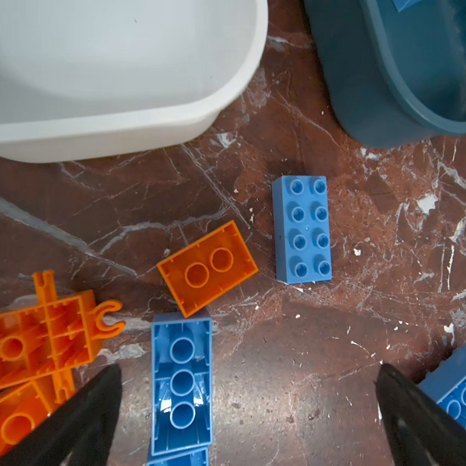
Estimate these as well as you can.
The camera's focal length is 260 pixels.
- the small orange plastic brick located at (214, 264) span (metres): 0.048
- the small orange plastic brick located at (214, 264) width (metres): 0.032
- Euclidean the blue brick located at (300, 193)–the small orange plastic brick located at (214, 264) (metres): 0.066
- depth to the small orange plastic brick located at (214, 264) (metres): 0.152
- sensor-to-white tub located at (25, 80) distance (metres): 0.145
